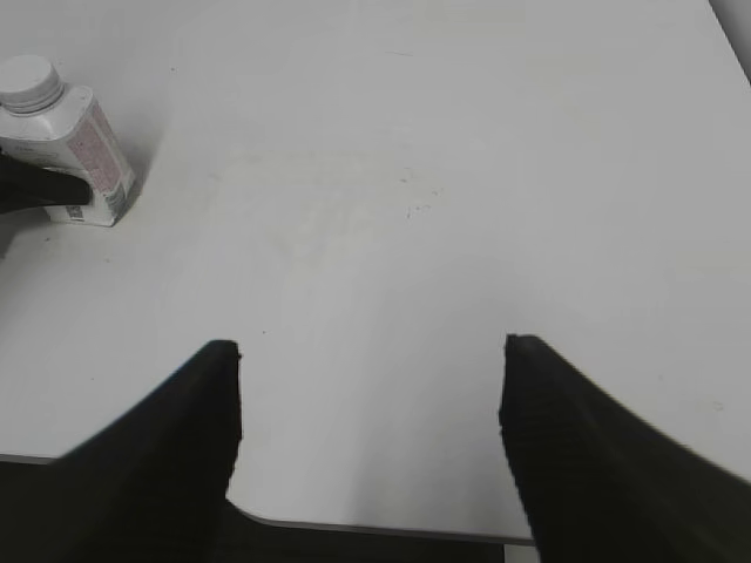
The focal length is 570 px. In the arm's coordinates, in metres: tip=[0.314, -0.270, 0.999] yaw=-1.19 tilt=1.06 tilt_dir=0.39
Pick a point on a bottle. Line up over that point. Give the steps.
Bottle: at (93, 158)
Spot straight below the gripper: below the picture
Offset right in the picture ≈ -0.193 m
Offset up in the picture ≈ 0.250 m
Picture right, in the arm's axes = (cos(yaw), sin(yaw)) = (cos(-1.19), sin(-1.19)) = (0.372, -0.928)
Picture up, in the arm's axes = (-sin(yaw), cos(yaw)) = (0.928, 0.372)
Move = offset right × picture right + offset up × picture up = -0.193 × (0.372, -0.928) + 0.250 × (0.928, 0.372) = (0.160, 0.272) m
Goal = tip + move = (0.314, -0.270) + (0.160, 0.272) = (0.474, 0.002) m
Length of the move = √(0.160² + 0.272²) = 0.316 m
Already lined up (within 0.02 m)? 0.316 ≥ 0.02, so no
